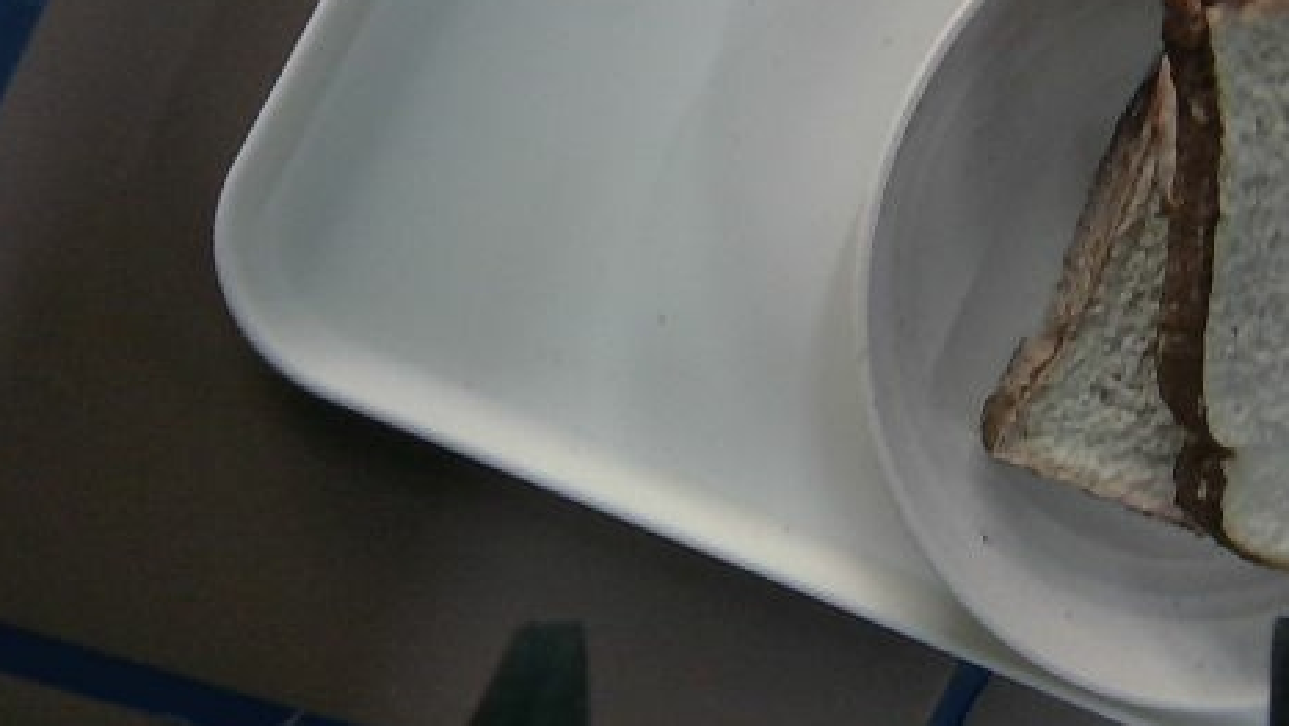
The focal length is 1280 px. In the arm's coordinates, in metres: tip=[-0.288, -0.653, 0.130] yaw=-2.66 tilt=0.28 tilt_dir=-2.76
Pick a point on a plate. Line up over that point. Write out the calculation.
Plate: at (1122, 603)
Going straight down, the gripper lands at: (720, 400)
Error right in the picture ≈ 0.099 m
Error up in the picture ≈ -0.061 m
Picture right, in the arm's axes = (cos(yaw), sin(yaw)) = (cos(-2.66), sin(-2.66)) = (-0.886, -0.463)
Picture up, in the arm's axes = (-sin(yaw), cos(yaw)) = (0.463, -0.886)
Move = error right × picture right + error up × picture up = 0.099 × (-0.886, -0.463) + (-0.061) × (0.463, -0.886) = (-0.116, 0.008) m
New position = tip + move = (-0.288, -0.653) + (-0.116, 0.008) = (-0.404, -0.645) m
Distance to move = √((-0.116)² + 0.008²) = 0.116 m
Already lined up (within 0.02 m)? 0.116 ≥ 0.02, so no
